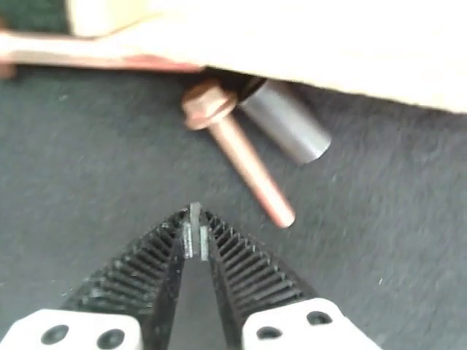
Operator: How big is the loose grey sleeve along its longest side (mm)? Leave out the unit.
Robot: 36
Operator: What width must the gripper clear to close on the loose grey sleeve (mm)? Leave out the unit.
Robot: 17
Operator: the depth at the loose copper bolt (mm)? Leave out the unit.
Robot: 127
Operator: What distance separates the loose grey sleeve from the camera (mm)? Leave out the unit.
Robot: 118
